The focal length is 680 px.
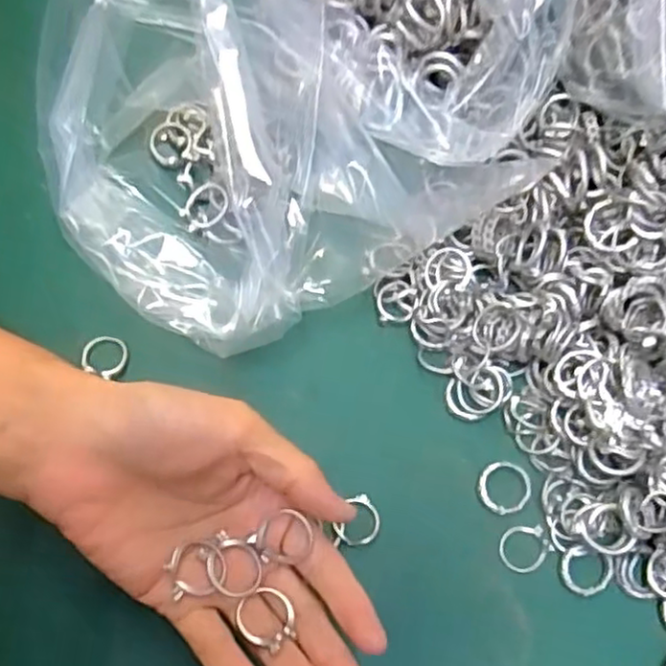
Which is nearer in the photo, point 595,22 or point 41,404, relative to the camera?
point 41,404

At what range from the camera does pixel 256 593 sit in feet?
0.773

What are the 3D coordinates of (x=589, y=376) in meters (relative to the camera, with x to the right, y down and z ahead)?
(0.113, 0.023, 0.320)

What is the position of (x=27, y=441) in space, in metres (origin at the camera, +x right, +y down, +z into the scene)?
(-0.107, 0.038, 0.228)

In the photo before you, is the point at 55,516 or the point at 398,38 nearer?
the point at 55,516

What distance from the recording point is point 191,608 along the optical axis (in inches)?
8.86

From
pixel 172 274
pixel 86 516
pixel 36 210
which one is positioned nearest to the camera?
pixel 86 516

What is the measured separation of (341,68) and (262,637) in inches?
10.64

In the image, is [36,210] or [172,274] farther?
[36,210]

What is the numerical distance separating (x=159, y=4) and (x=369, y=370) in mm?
177

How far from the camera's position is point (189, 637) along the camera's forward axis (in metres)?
0.219

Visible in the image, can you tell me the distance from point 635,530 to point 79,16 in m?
0.317

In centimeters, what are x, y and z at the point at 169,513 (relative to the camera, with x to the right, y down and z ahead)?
(-6.1, 6.7, 23.9)

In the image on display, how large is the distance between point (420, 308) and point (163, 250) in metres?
0.125

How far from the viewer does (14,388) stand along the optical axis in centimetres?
23.2

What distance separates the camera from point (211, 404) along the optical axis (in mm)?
235

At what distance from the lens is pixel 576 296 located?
340 mm

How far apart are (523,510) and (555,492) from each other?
0.054ft

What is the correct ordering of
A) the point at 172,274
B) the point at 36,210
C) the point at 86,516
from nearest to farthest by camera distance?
the point at 86,516
the point at 172,274
the point at 36,210

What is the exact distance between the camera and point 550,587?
298 millimetres

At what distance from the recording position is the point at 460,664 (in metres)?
0.276

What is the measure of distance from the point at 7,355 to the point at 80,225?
4.41 inches

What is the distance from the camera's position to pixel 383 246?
36.6 centimetres
